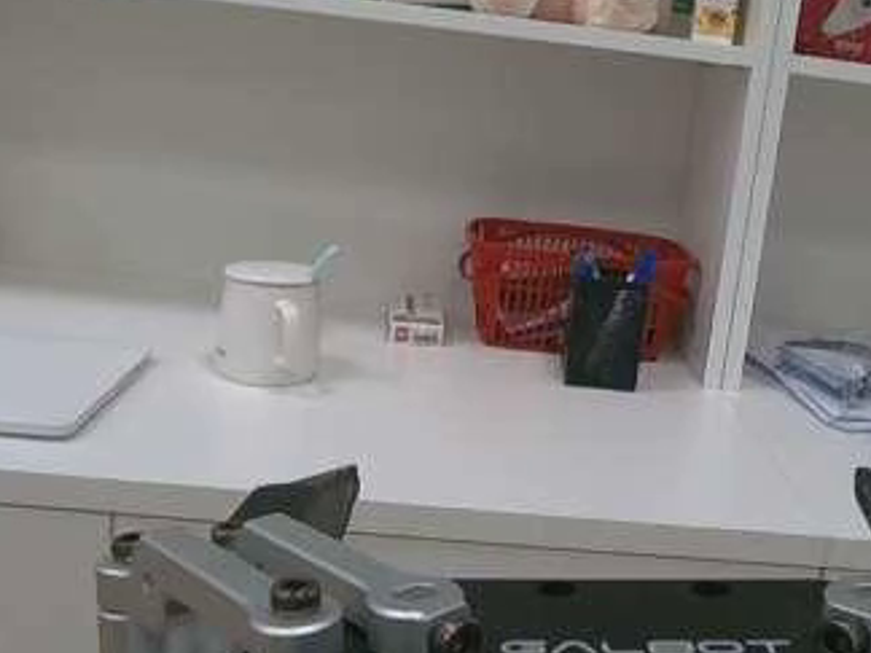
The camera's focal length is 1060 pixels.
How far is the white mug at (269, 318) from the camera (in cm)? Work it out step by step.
Real size ≈ 10.8 cm
Endpoints: (259, 384), (279, 262)
Size in pixels = sqrt((279 - 259)^2 + (384 - 262)^2) = 124 px
Depth = focal length * real size / size in pixels = 1060 * 10.8 / 124 = 92.3 cm
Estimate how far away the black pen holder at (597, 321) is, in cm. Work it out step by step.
Real size ≈ 7.3 cm
Endpoints: (569, 318), (644, 327)
Size in pixels = sqrt((644 - 569)^2 + (327 - 318)^2) = 76 px
Depth = focal length * real size / size in pixels = 1060 * 7.3 / 76 = 101.8 cm
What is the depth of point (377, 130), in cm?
124.1
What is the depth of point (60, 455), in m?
0.720
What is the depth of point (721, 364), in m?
1.077
